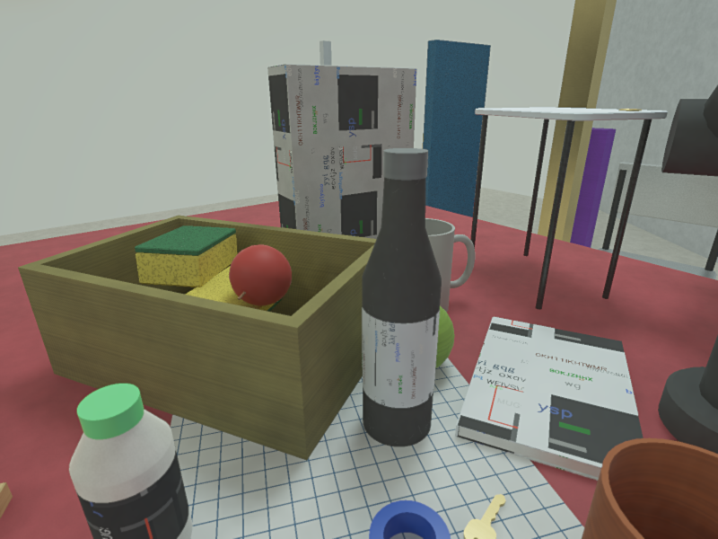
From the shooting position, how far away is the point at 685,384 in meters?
0.360

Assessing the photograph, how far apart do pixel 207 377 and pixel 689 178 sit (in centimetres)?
199.4

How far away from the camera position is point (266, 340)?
301 millimetres

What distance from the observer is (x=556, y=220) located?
0.515 m

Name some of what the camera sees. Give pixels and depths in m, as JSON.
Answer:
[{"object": "sponge", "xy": [186, 256], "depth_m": 0.407}, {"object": "book", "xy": [550, 396], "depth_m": 0.379}, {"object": "bottle", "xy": [128, 470], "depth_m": 0.223}]

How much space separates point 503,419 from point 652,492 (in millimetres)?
122

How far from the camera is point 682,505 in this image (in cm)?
23.5

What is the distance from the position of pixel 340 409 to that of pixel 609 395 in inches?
9.62

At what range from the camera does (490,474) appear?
12.48 inches

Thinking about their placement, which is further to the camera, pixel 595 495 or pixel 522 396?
pixel 522 396

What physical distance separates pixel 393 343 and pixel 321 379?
0.232ft

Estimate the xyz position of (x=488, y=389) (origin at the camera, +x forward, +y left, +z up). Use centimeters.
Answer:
(38.9, -12.0, -11.1)

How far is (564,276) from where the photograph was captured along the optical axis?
2.180 feet

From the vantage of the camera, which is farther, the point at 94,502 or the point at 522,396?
the point at 522,396

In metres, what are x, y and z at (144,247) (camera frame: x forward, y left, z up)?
(0.407, 0.208, 0.021)

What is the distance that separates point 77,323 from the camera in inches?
15.24

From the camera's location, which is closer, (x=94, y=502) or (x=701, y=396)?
(x=94, y=502)

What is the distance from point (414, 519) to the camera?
270 mm
